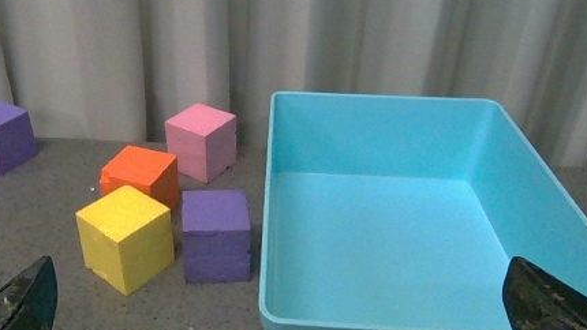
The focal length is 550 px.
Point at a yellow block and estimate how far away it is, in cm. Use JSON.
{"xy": [124, 231], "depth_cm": 45.0}
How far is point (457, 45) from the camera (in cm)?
66.4
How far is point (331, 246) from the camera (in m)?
0.525
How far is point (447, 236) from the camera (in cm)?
53.7
